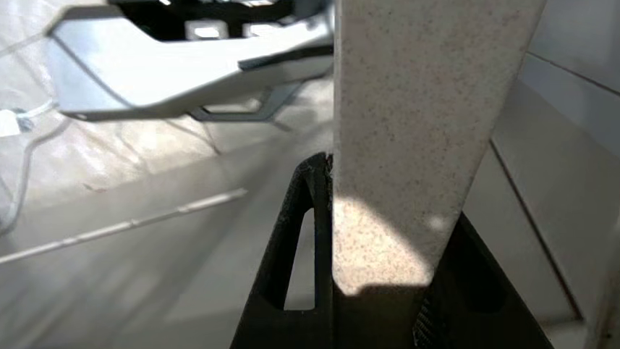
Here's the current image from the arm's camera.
| the point at column 251, row 227 / the point at column 256, row 27 distance (inches) | 15.8 |
| the point at column 256, row 27 minus the point at column 216, row 246 depth (inches) | 11.8 |
| distance camera to the point at column 251, row 227 (inches) | 18.9 |
| range to the point at column 171, row 98 (inches) | 30.3 |
| farthest of the point at column 58, row 157 and the point at column 234, row 9 | point at column 58, row 157 |
| camera range to the point at column 185, row 310 (inches) | 13.4 |
| straight-line distance the point at column 185, row 310 to the point at column 234, row 9 (inches) | 24.2 |
